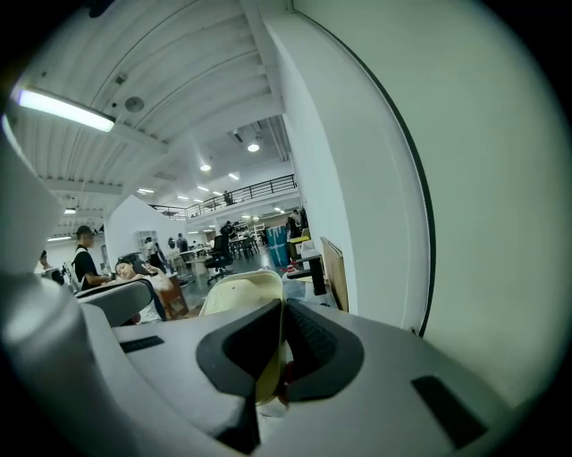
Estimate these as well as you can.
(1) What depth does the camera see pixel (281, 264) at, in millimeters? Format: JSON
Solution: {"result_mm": 3011}
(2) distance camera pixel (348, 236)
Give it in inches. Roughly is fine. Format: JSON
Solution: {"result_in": 12}
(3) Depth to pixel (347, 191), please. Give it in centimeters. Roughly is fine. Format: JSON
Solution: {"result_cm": 29}
